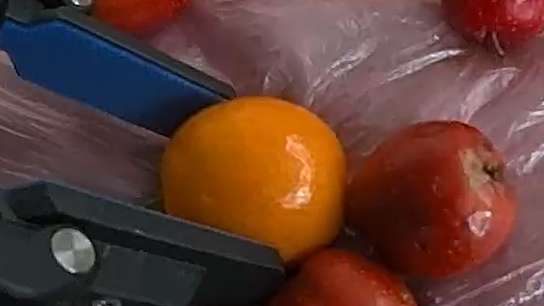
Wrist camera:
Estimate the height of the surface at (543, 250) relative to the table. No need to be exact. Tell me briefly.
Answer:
It's 0 cm up.
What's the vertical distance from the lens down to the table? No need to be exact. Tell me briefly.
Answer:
It's 11 cm up.
